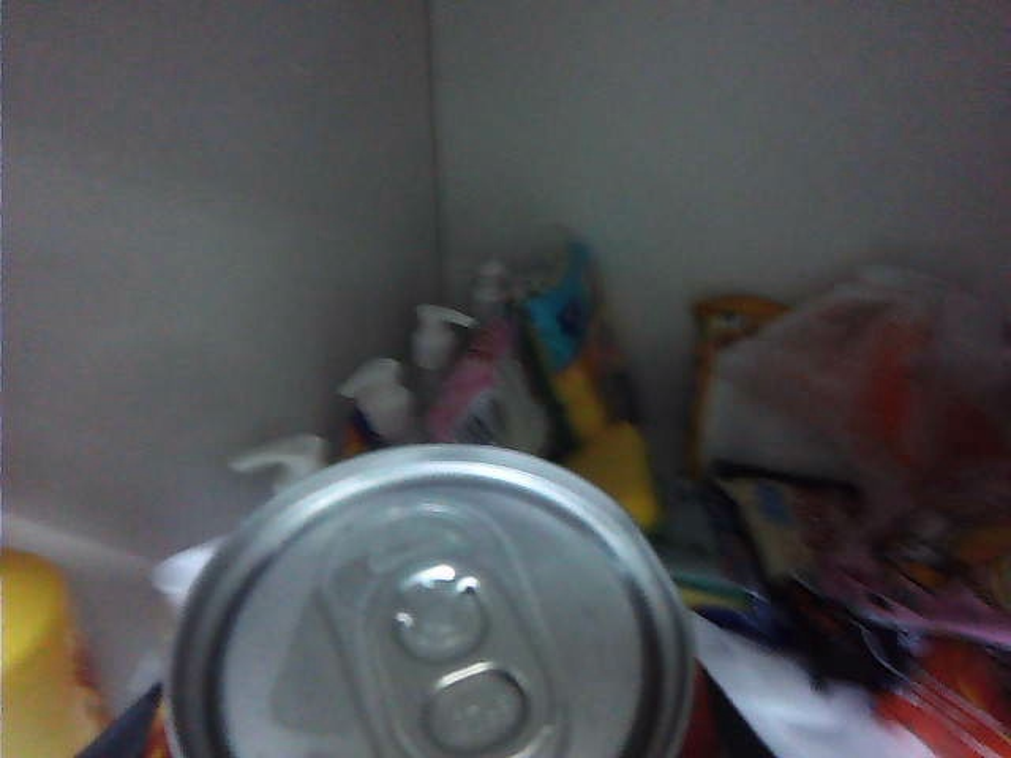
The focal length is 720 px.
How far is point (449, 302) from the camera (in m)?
0.686
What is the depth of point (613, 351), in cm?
63.9
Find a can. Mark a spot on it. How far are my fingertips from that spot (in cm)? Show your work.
Where the fingertips would meet: pixel (447, 656), depth ≈ 9.6 cm
Can: pixel (433, 600), depth ≈ 8.4 cm
Ahead = object depth − fingertip depth = 8.4 − 9.6 = -1.2 cm
Right of the fingertips ≈ -0.1 cm
Down from the fingertips ≈ -1.1 cm
Total distance = √(ahead² + right² + down²) = √((-1.2)² + (-0.1)² + (-1.1)²) = 1.6 cm
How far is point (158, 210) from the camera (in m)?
0.309
